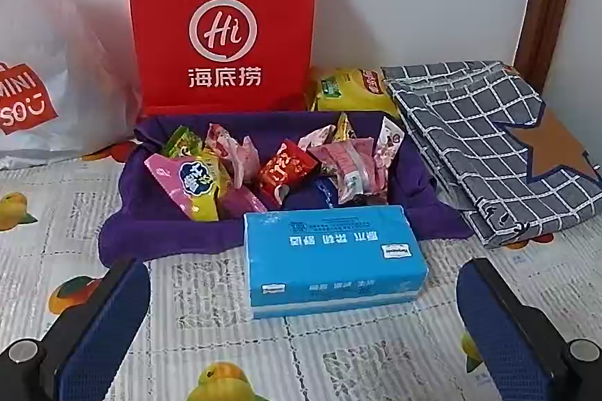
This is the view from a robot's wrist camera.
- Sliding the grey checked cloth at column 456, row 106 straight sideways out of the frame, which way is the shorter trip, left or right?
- Right.
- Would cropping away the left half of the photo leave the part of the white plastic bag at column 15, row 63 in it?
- No.
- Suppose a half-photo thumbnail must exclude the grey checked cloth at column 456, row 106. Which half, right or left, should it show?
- Left.
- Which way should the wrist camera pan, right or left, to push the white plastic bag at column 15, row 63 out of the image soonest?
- Right.
